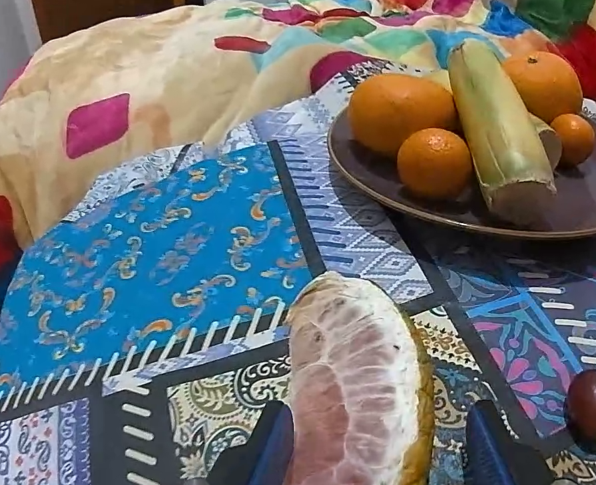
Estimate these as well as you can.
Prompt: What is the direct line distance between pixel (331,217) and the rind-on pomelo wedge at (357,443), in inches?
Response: 4.9 in

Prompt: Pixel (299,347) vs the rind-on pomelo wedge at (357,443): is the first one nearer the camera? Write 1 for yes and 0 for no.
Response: 0

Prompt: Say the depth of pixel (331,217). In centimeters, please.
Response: 21.0 cm

